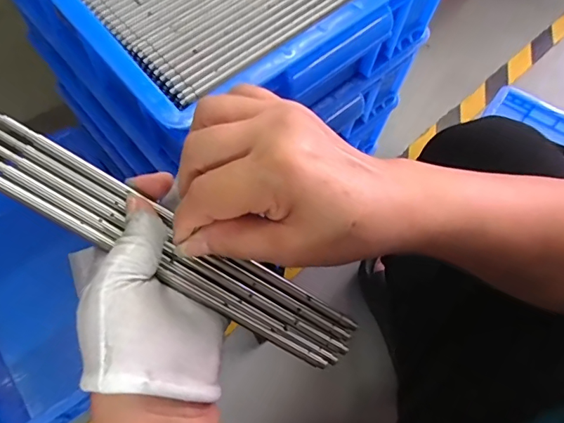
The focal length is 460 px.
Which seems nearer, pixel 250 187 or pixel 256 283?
pixel 250 187

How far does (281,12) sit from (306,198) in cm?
24.7

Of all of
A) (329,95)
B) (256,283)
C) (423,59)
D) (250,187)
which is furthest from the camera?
(423,59)

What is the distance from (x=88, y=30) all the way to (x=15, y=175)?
5.14 inches

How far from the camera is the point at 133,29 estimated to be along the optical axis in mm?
392

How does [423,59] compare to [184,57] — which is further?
[423,59]

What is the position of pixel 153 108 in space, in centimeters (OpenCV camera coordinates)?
(-8.6, -6.9, 30.5)

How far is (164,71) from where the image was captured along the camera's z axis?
366mm

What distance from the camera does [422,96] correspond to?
1041 mm

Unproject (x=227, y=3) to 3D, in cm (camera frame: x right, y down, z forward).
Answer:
(-4.8, -18.2, 40.4)

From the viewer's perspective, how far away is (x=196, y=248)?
0.805ft

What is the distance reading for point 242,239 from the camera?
0.233 m

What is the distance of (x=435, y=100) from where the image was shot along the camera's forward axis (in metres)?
1.047

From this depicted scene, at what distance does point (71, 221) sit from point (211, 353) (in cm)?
11.0

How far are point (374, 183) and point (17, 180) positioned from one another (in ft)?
0.652

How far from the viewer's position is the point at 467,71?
106.1cm

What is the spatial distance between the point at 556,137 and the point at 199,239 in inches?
32.24

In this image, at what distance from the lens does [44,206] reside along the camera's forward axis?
257mm

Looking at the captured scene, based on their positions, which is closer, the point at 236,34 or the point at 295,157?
the point at 295,157

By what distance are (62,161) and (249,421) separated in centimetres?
56.1

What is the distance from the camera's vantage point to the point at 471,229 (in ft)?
0.846

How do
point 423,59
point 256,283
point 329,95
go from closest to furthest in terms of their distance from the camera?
point 256,283, point 329,95, point 423,59

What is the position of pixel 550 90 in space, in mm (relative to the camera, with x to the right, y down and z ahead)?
(579, -261, 1055)
